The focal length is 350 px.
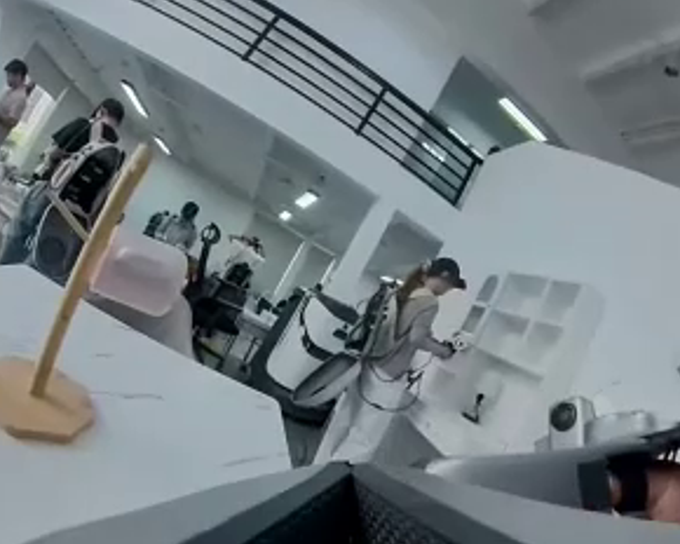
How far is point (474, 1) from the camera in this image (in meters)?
3.719

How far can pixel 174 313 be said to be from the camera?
124.7cm

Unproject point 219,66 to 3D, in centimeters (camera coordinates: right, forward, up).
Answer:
(-126.9, 336.7, 216.8)

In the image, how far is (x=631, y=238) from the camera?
1.966 meters

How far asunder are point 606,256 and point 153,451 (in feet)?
8.815

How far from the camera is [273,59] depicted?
3.484 m

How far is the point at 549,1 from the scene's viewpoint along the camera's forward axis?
11.565 ft

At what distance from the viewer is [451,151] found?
405.5 cm

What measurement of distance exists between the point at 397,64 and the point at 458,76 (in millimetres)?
863

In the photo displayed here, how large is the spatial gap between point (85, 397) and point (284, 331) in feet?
8.517

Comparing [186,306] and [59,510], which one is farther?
[186,306]

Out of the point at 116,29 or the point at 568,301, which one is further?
the point at 116,29

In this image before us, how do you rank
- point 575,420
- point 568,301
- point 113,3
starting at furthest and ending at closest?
point 113,3 → point 568,301 → point 575,420

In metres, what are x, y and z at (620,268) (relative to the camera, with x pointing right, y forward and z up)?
(1.822, 1.945, 0.041)

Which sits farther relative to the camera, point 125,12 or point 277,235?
point 277,235

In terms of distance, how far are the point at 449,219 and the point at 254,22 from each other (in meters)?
3.193

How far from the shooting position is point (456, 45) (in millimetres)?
3907

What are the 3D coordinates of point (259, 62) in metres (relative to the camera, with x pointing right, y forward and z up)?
(-0.875, 3.497, 2.274)

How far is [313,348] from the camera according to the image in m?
2.835

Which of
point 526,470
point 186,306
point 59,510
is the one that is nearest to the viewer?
point 526,470

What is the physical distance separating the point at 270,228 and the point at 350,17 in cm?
308.5

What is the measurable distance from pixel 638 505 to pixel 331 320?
2.836m

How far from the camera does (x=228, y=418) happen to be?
2.010 feet
